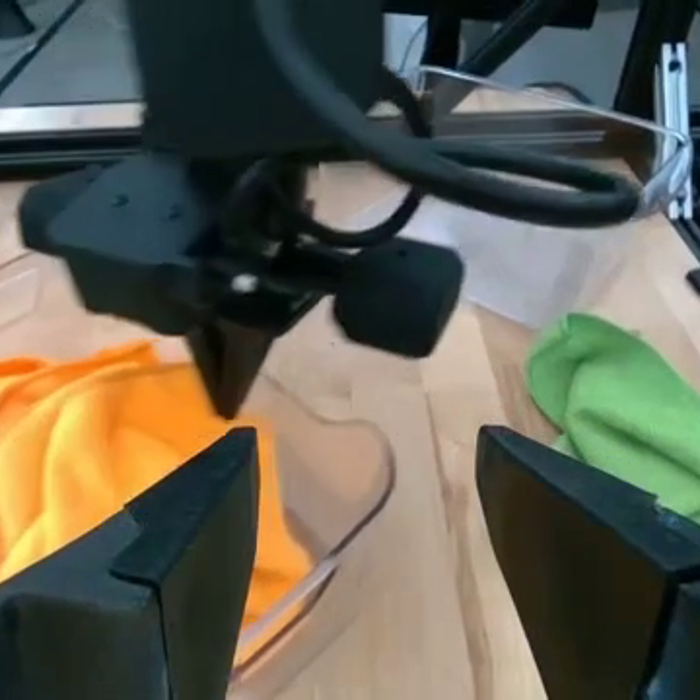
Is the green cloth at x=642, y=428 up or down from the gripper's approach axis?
down
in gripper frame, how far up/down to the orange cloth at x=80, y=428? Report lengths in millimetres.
72mm down
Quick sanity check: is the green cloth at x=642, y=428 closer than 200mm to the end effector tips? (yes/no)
no
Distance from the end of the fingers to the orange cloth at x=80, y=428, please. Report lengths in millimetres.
roughly 208mm
